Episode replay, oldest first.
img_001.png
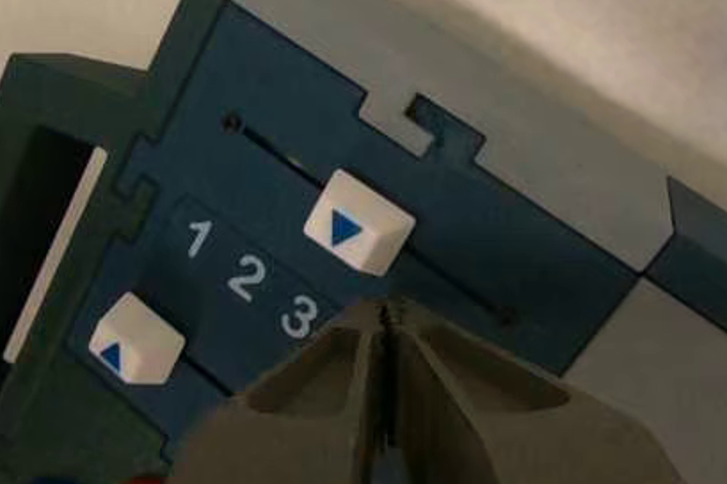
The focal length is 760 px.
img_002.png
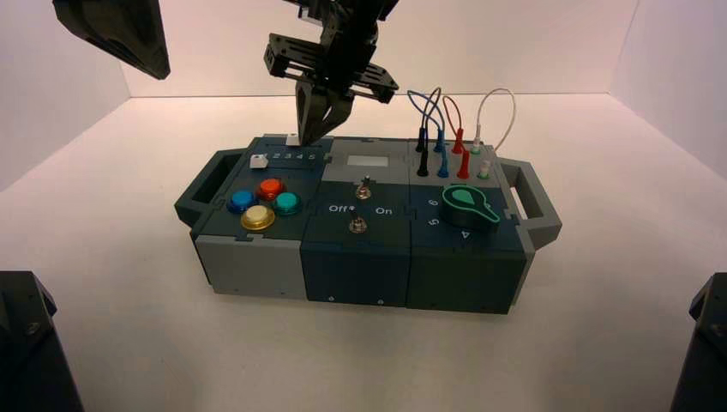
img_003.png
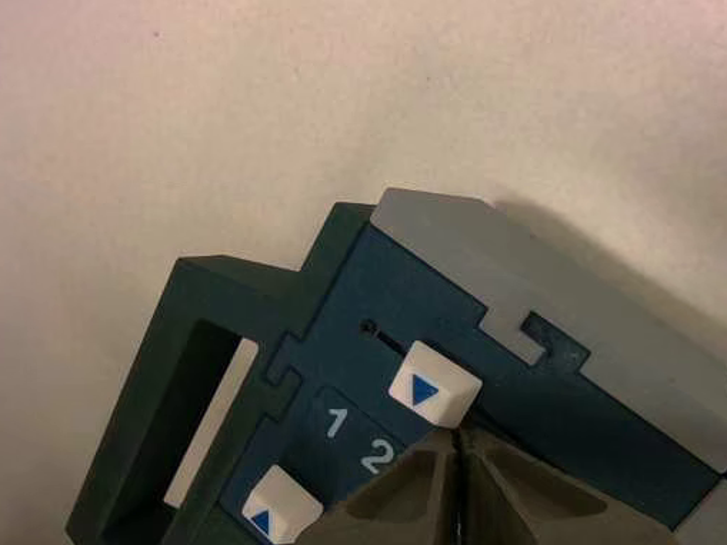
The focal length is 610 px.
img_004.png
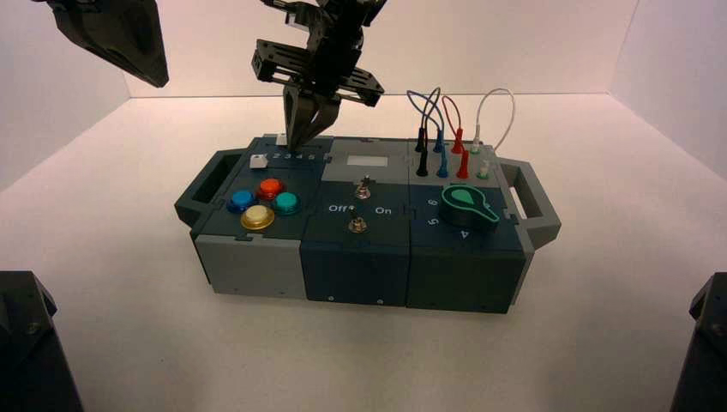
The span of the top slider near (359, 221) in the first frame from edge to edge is 1.9 centimeters.
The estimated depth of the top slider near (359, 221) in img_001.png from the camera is 14.1 centimeters.
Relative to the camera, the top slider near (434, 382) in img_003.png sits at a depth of 13.6 centimeters.
